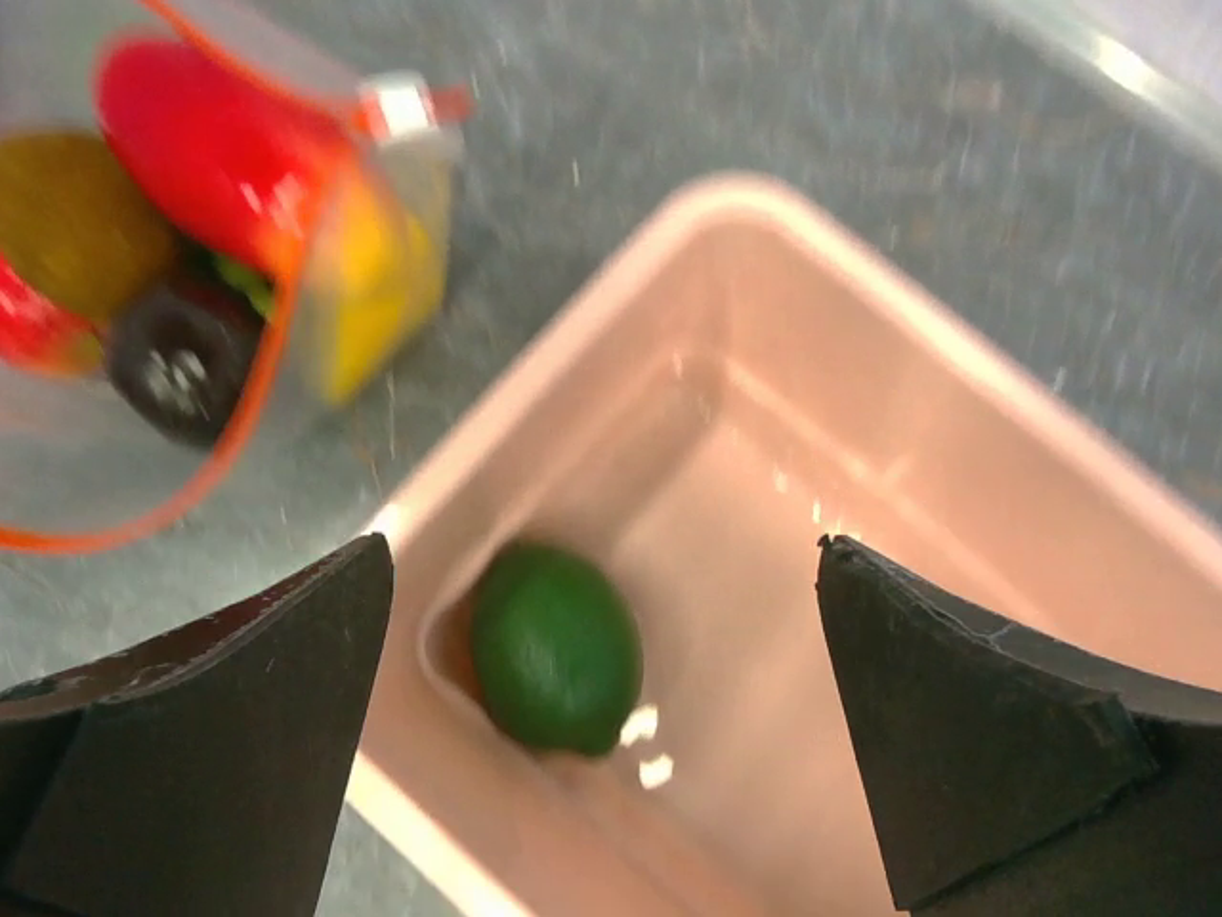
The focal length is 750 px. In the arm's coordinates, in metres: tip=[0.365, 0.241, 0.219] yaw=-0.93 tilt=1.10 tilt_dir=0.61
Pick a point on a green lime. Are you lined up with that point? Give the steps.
Green lime: pixel (554, 629)
Spot straight below the gripper: (585, 581)
Error right in the picture ≈ -0.012 m
Error up in the picture ≈ -0.017 m
Picture right, in the arm's axes = (cos(yaw), sin(yaw)) = (cos(-0.93), sin(-0.93)) = (0.598, -0.802)
Picture up, in the arm's axes = (-sin(yaw), cos(yaw)) = (0.802, 0.598)
Move = error right × picture right + error up × picture up = -0.012 × (0.598, -0.802) + (-0.017) × (0.802, 0.598) = (-0.021, -0.001) m
Goal = tip + move = (0.365, 0.241) + (-0.021, -0.001) = (0.344, 0.240) m
Length of the move = √((-0.021)² + (-0.001)²) = 0.021 m
Lined up (within 0.02 m)? 0.021 ≥ 0.02, so no
